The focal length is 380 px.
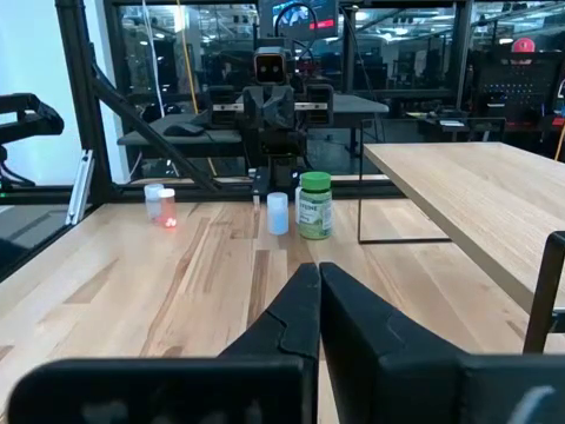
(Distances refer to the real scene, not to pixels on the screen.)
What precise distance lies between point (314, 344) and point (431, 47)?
392.6cm

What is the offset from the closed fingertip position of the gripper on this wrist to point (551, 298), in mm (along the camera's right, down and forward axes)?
(102, 18, 49)

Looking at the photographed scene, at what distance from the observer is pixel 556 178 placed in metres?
0.351

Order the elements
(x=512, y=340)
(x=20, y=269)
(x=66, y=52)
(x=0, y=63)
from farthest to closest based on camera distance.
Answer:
(x=0, y=63), (x=66, y=52), (x=20, y=269), (x=512, y=340)

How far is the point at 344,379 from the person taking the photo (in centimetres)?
7.6

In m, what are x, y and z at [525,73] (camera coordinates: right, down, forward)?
(1.332, -0.758, 2.054)

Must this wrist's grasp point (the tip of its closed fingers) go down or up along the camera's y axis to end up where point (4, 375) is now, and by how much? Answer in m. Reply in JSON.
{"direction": "down", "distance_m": 0.121}

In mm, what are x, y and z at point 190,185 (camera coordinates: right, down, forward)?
(-189, -54, 781)

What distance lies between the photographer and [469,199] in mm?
297

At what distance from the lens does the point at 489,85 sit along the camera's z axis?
2.090 meters

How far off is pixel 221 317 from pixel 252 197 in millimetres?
375

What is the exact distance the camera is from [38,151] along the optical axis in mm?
3434

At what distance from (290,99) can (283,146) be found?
7.64 inches

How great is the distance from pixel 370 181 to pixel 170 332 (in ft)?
1.811

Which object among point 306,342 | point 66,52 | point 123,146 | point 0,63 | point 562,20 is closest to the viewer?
point 306,342

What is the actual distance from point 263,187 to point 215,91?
0.232 meters

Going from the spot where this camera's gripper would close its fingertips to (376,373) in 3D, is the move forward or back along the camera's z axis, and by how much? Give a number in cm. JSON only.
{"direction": "back", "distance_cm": 5.1}

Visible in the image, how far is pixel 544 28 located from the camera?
315.8cm

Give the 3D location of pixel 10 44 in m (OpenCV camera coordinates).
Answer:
(-2.117, -1.302, 2.944)

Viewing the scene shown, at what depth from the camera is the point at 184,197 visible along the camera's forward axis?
75.1 cm

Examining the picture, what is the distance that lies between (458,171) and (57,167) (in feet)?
12.599

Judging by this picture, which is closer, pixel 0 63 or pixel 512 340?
pixel 512 340

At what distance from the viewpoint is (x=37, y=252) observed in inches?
21.64

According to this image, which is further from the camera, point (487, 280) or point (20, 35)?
point (20, 35)

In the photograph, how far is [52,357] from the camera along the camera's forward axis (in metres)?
0.345

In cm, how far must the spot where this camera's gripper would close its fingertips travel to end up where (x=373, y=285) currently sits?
36.4

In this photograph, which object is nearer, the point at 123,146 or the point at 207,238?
the point at 207,238
